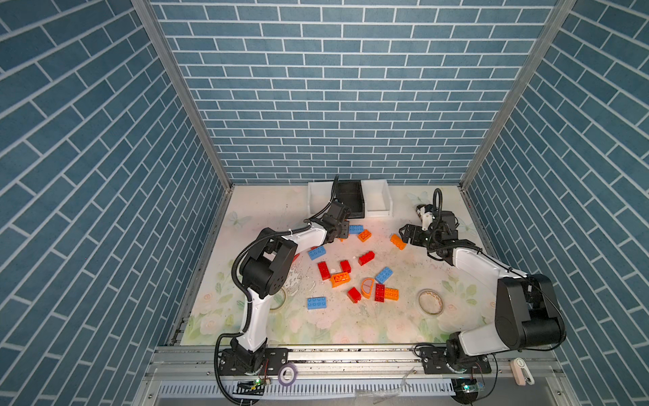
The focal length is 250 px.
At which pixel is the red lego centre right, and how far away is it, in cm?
(367, 257), 96.3 cm
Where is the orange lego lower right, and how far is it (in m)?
(392, 293), 0.870 m
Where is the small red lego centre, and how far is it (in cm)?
(344, 265), 93.4 cm
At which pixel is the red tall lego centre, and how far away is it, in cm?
(323, 269), 92.9 cm
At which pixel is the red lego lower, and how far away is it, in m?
(355, 295), 0.866 m
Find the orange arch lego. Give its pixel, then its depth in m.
(367, 284), 0.879 m
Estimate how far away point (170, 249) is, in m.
0.843
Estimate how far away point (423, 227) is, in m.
0.838
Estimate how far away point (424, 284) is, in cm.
91.6
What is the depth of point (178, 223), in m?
0.881
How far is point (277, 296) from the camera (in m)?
0.887
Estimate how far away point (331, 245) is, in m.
1.012
